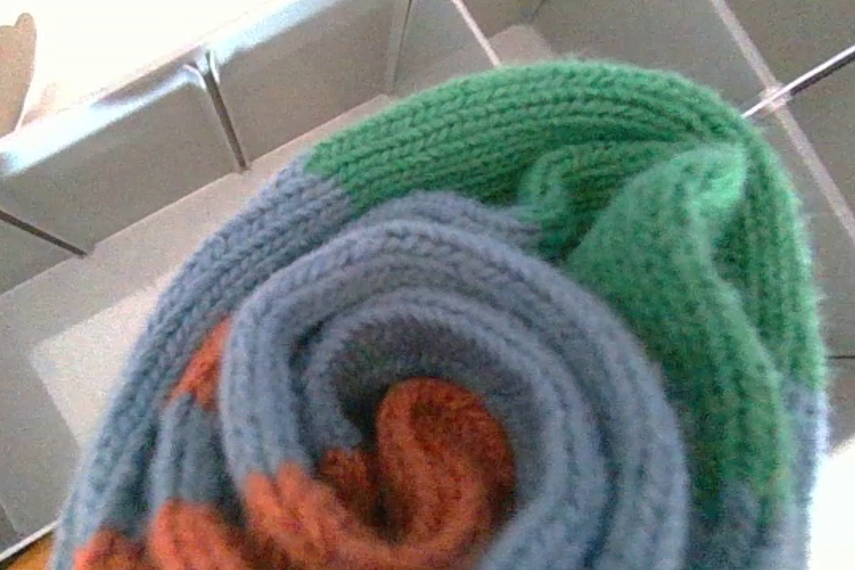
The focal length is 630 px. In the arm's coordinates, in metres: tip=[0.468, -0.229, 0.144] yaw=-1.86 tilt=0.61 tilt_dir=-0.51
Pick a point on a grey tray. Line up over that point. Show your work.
Grey tray: pixel (308, 69)
Where the gripper would land: (345, 453)
Error right in the image ~ -0.014 m
Error up in the image ~ 0.111 m
Image right, in the arm's axes = (cos(yaw), sin(yaw)) = (cos(-1.86), sin(-1.86)) = (-0.285, -0.958)
Image up, in the arm's axes = (-sin(yaw), cos(yaw)) = (0.958, -0.285)
Move = error right * image right + error up * image up = -0.014 * (-0.285, -0.958) + 0.111 * (0.958, -0.285) = (0.110, -0.018) m
New position = tip + move = (0.468, -0.229) + (0.110, -0.018) = (0.578, -0.247) m
Distance to move = sqrt(0.110**2 + (-0.018)**2) = 0.111 m
Lined up before the move (within 0.02 m)? 0.111 >= 0.02, so no
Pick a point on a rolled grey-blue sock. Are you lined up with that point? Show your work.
Rolled grey-blue sock: pixel (515, 395)
Where the gripper would land: (345, 453)
Error right in the image ~ 0.007 m
Error up in the image ~ 0.021 m
Image right, in the arm's axes = (cos(yaw), sin(yaw)) = (cos(-1.86), sin(-1.86)) = (-0.285, -0.958)
Image up, in the arm's axes = (-sin(yaw), cos(yaw)) = (0.958, -0.285)
Move = error right * image right + error up * image up = 0.007 * (-0.285, -0.958) + 0.021 * (0.958, -0.285) = (0.018, -0.013) m
New position = tip + move = (0.468, -0.229) + (0.018, -0.013) = (0.486, -0.242) m
Distance to move = sqrt(0.018**2 + (-0.013)**2) = 0.022 m
Lined up (within 0.02 m)? 0.022 >= 0.02, so no
